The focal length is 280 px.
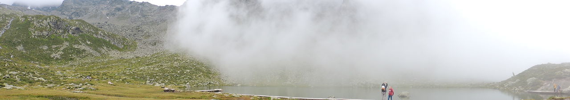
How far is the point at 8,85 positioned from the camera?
5244 centimetres

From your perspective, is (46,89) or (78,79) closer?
(46,89)

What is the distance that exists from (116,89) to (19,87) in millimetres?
17725

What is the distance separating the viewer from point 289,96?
212 ft

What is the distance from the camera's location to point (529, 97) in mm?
64188

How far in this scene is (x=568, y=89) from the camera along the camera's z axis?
230ft

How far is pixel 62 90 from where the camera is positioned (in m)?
50.2

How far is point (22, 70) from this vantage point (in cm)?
7088

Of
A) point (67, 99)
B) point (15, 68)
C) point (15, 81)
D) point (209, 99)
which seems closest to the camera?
point (67, 99)

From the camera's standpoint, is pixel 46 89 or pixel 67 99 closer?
pixel 67 99

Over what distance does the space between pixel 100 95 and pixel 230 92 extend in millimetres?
33922

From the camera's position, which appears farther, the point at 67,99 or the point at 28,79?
the point at 28,79

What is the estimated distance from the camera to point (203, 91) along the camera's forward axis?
66812 millimetres

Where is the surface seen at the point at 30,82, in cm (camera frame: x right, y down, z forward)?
(-5573, 715, 6078)

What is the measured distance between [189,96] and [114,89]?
2500cm

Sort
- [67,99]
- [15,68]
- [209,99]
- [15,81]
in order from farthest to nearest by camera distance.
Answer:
[15,68], [15,81], [209,99], [67,99]

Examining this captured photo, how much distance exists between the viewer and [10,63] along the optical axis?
249ft

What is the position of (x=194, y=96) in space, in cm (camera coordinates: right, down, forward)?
(-1706, 868, 5234)

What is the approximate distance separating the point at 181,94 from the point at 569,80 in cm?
10444

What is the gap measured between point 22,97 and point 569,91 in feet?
359

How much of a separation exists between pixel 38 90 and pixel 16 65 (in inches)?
1832

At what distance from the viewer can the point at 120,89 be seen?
63.3 metres

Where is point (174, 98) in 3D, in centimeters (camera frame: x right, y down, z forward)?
(-1895, 835, 4762)
